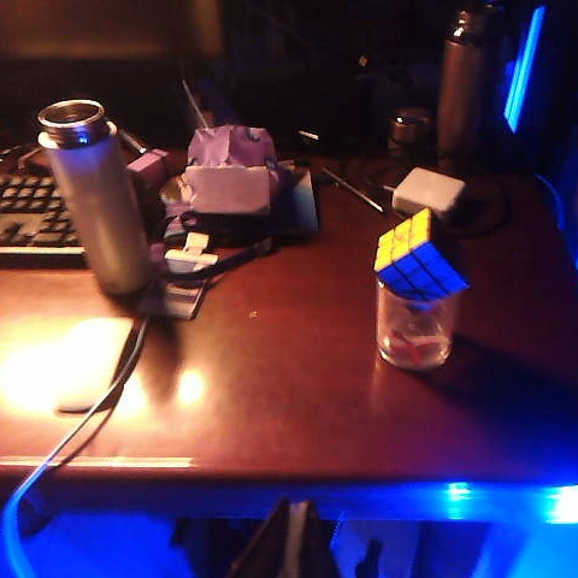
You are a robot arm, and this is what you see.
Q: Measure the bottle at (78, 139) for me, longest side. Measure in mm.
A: 204 mm
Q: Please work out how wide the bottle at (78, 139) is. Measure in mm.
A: 64 mm
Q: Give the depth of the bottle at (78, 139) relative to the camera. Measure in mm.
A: 496 mm
